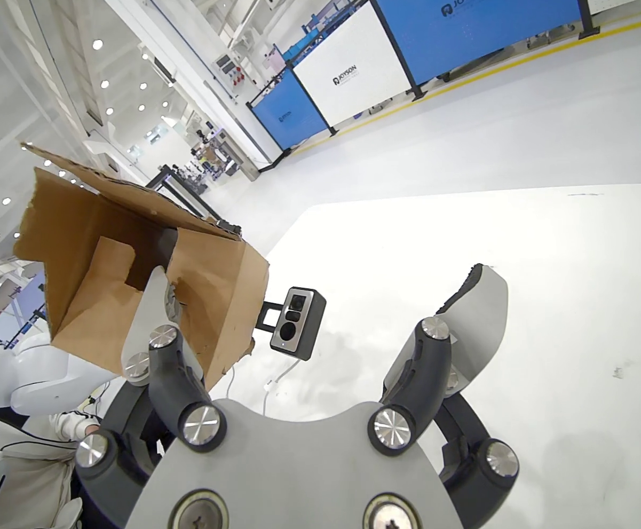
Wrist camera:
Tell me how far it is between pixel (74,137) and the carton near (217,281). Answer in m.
6.532

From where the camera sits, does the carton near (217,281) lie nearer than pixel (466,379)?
nope

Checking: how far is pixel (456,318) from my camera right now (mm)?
85

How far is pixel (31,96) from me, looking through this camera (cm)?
304.5

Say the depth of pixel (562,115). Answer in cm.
131.2

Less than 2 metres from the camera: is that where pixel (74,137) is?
nope

